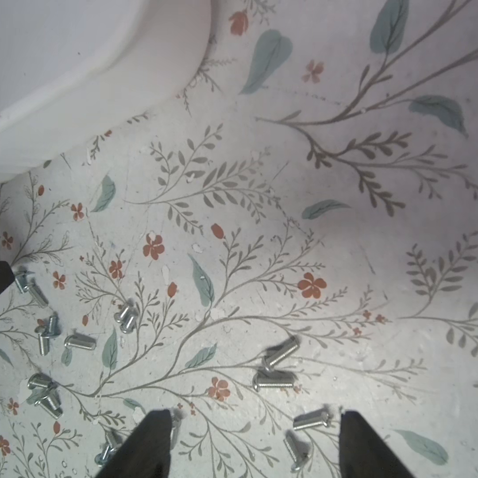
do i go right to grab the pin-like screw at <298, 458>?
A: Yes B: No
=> A: Yes
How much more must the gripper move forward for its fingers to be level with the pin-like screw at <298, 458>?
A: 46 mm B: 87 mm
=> A: 46 mm
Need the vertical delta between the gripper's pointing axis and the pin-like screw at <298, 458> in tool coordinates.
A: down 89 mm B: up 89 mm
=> A: down 89 mm
